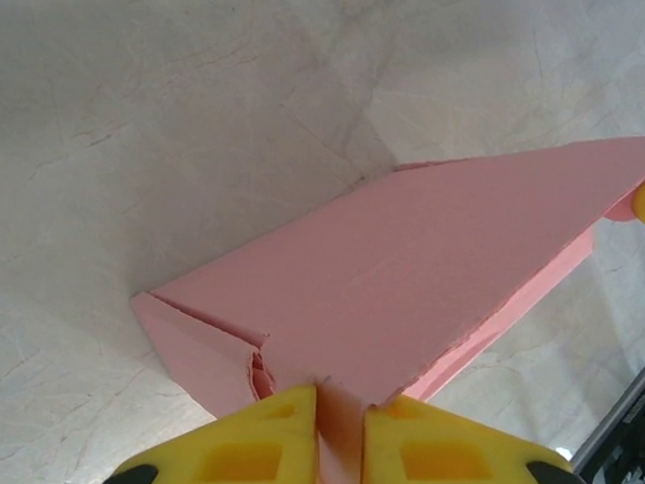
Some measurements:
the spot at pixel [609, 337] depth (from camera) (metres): 0.421
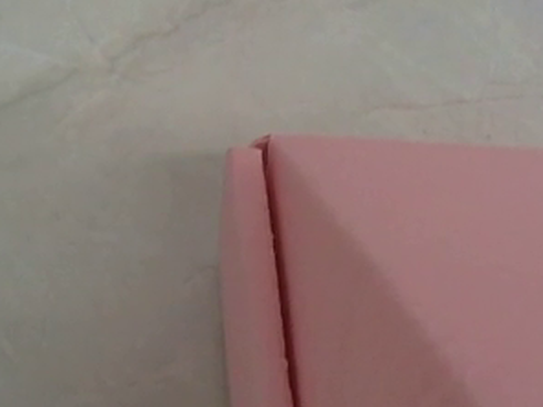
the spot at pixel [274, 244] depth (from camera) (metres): 0.120
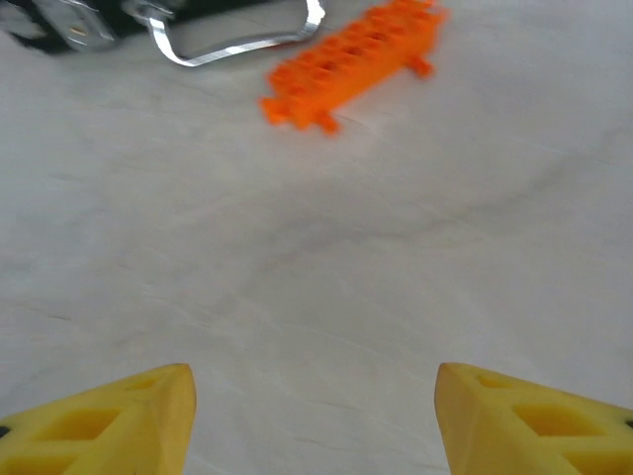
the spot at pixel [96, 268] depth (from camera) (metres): 0.217
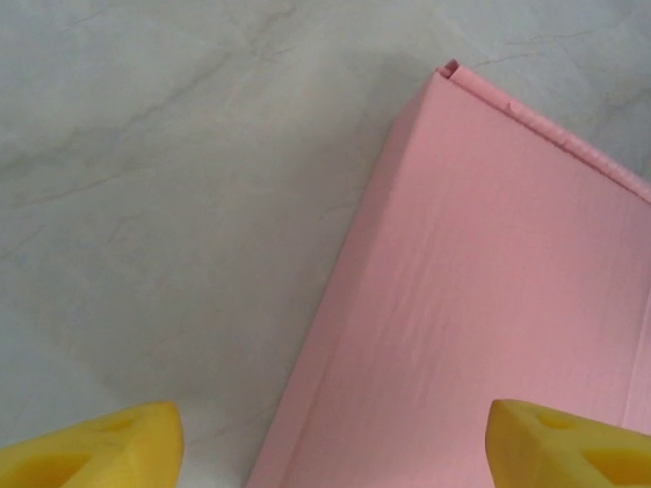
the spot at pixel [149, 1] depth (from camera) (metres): 0.164
